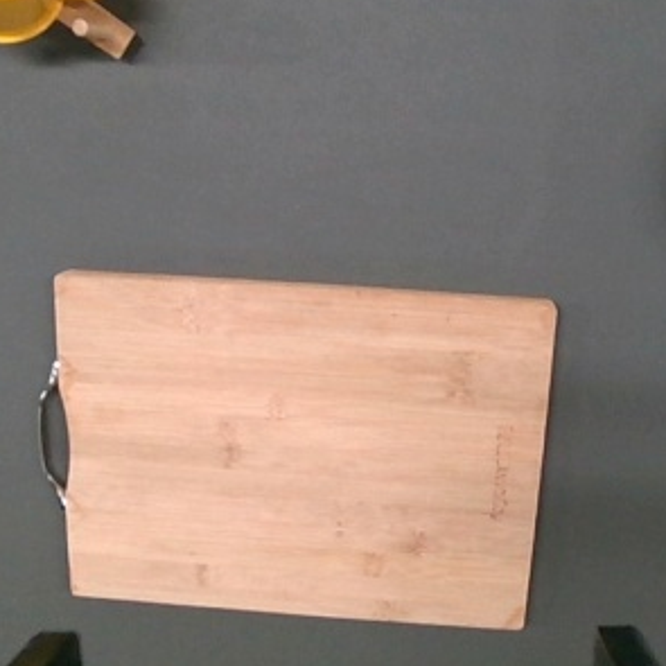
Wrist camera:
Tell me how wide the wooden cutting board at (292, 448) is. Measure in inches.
12.8in
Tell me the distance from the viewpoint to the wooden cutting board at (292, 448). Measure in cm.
59.7cm
